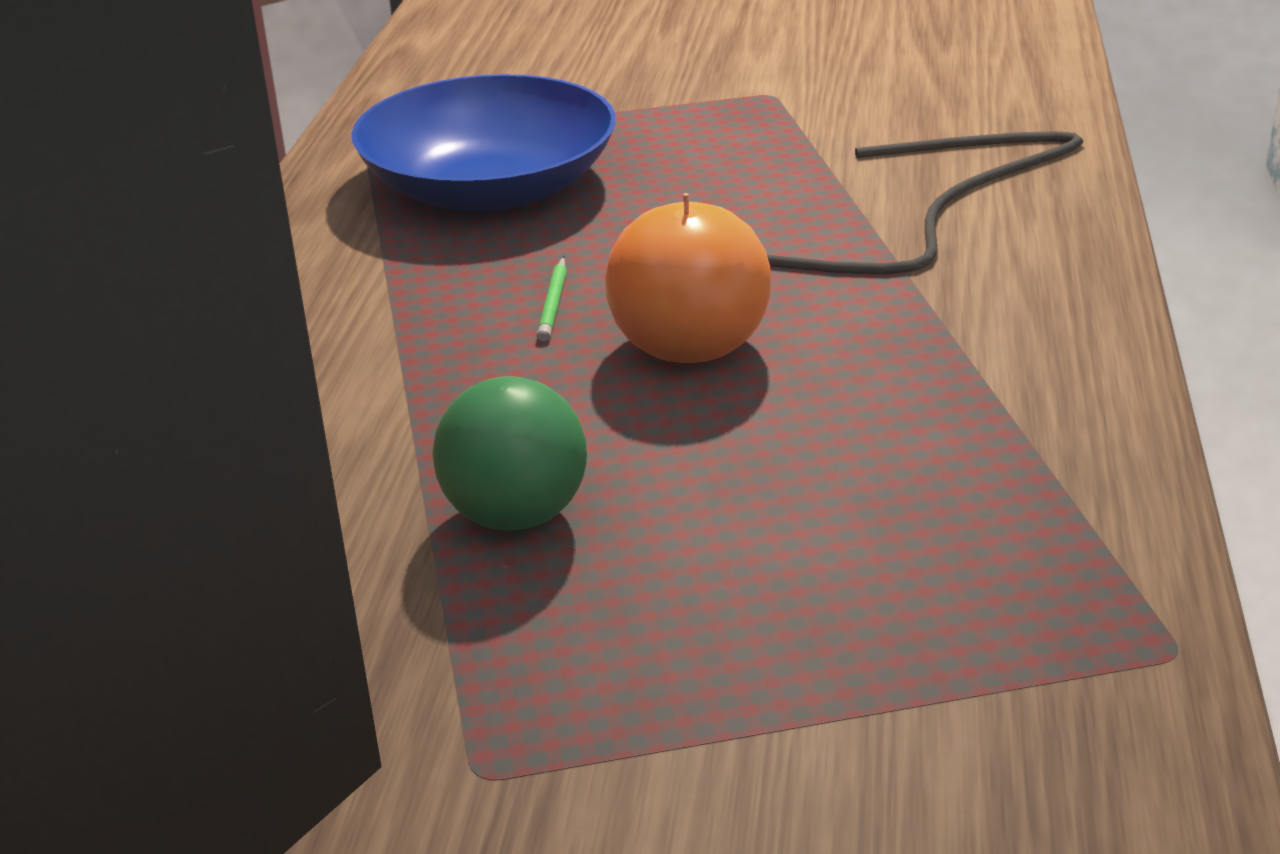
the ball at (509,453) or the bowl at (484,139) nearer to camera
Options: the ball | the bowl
the ball
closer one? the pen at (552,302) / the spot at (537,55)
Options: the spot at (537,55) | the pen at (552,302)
the pen at (552,302)
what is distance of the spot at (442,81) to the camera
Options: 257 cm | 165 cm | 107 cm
107 cm
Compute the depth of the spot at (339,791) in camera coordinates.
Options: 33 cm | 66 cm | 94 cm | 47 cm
47 cm
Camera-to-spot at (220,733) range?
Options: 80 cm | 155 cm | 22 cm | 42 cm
42 cm
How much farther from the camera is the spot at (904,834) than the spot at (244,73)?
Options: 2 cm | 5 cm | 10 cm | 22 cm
22 cm
